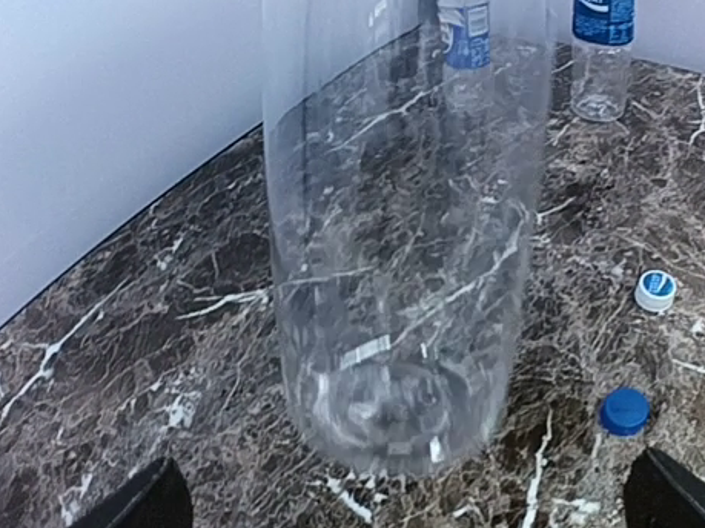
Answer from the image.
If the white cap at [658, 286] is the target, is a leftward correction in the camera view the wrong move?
Yes.
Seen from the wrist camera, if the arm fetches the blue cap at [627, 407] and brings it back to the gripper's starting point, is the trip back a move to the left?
Yes.
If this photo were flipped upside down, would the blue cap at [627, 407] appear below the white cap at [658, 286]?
No.
